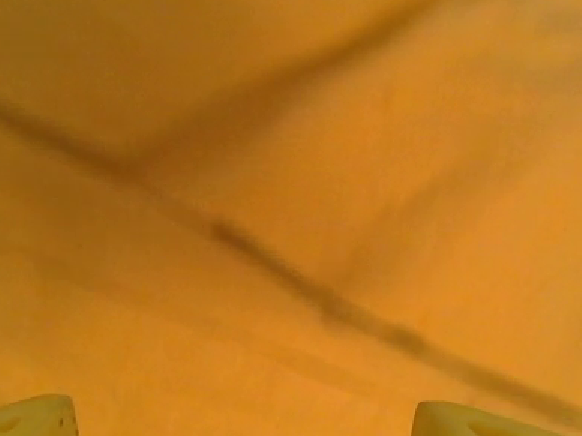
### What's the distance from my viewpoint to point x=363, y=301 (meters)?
0.201 meters.

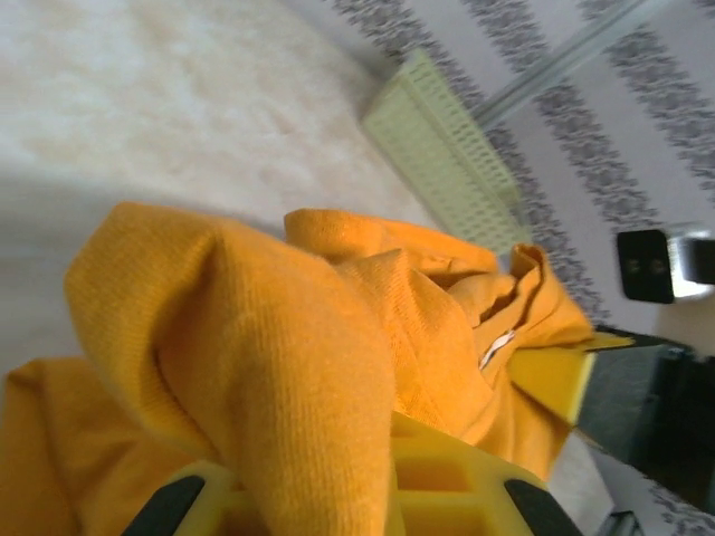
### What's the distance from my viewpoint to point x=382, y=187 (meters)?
0.523 meters.

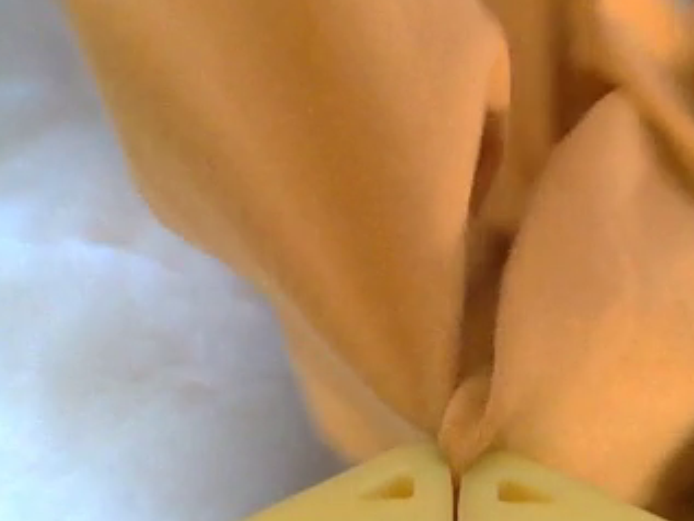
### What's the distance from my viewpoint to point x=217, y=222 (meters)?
0.167 meters.

